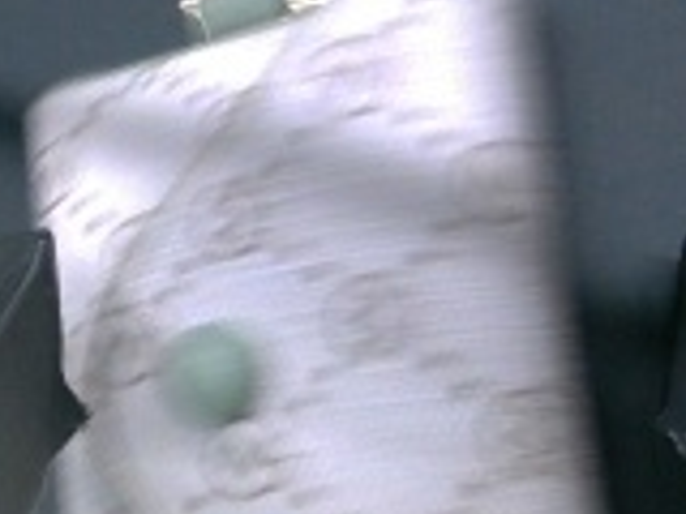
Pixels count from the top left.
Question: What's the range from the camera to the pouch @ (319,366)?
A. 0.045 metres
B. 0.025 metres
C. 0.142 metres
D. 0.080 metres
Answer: D

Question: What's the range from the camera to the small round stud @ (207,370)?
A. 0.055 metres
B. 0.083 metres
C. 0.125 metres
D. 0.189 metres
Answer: B

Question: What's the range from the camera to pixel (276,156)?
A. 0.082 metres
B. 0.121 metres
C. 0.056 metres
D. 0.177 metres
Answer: A

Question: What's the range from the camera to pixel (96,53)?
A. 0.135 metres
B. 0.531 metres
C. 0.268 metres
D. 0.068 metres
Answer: A

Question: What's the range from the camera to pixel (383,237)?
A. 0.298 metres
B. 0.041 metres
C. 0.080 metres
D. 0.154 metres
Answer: C

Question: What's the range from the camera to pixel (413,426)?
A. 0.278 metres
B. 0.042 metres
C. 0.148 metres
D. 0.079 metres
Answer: D

